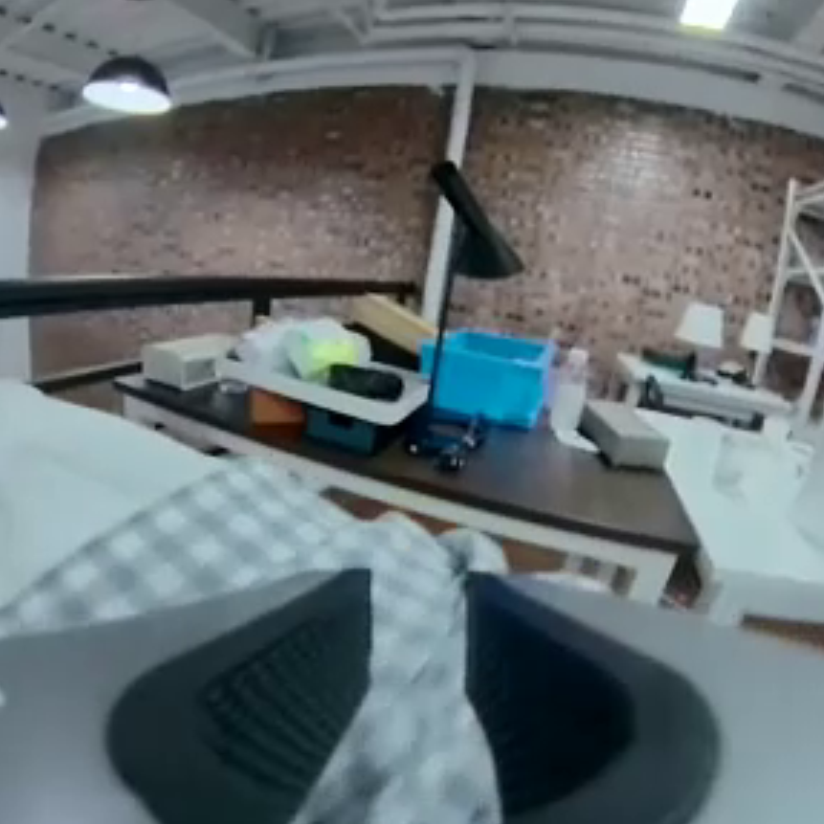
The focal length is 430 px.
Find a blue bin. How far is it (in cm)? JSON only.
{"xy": [498, 377], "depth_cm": 96.1}
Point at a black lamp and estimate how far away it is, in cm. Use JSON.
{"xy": [478, 248], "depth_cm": 76.6}
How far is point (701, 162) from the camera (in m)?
2.244
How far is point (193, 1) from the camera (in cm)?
230.3
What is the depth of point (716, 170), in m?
2.223
